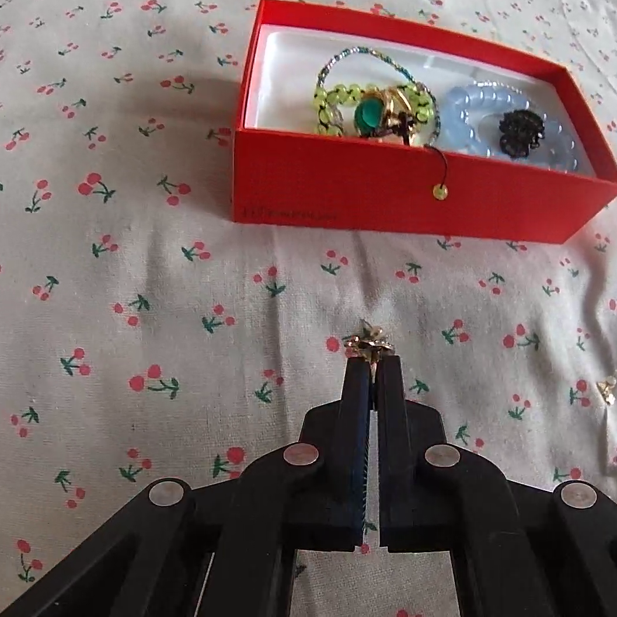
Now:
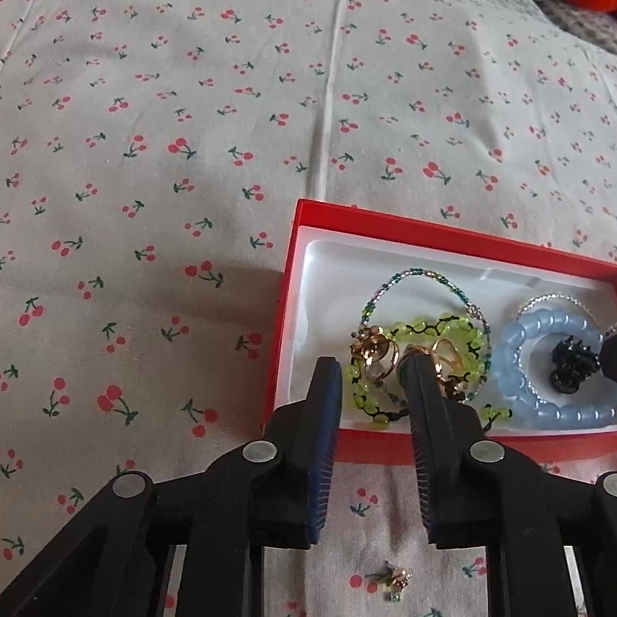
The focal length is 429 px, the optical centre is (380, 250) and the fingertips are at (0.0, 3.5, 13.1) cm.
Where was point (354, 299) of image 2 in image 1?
[311, 74]
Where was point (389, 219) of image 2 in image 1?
[339, 12]
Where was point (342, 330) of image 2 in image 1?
[301, 96]
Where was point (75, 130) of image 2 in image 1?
[55, 9]
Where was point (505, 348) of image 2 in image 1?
[452, 109]
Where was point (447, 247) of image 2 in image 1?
[392, 38]
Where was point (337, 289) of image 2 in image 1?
[296, 69]
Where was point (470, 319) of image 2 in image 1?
[417, 90]
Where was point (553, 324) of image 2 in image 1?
[496, 100]
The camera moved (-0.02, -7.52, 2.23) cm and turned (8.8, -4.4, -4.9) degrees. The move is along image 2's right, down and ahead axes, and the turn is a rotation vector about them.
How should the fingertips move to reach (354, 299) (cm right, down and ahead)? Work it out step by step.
Same point in image 1: (311, 74)
Lens distortion: too large to triangulate
Estimated depth ≈ 17.4 cm
Right of the camera = (x - centre x) · depth / focal length = (354 - 380) · 17.4 / 429 = -1.1 cm
Down from the camera = (y - centre y) · depth / focal length = (299 - 250) · 17.4 / 429 = 2.0 cm
Offset = (right, down, depth) - fingertips = (-1.1, 2.0, 17.4) - (0.0, 3.5, 13.1) = (-1.1, -1.5, 4.3) cm
Would closing now pinch that exact spot? no
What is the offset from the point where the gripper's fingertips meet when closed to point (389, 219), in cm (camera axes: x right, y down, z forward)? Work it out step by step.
Same point in image 1: (339, 12)
Lens distortion: too large to triangulate
Estimated depth ≈ 18.0 cm
Right of the camera = (x - centre x) · depth / focal length = (389 - 380) · 18.0 / 429 = 0.4 cm
Down from the camera = (y - centre y) · depth / focal length = (219 - 250) · 18.0 / 429 = -1.3 cm
Offset = (right, down, depth) - fingertips = (0.4, -1.3, 18.0) - (0.0, 3.5, 13.1) = (0.4, -4.8, 4.9) cm
Would closing now pinch that exact spot? no
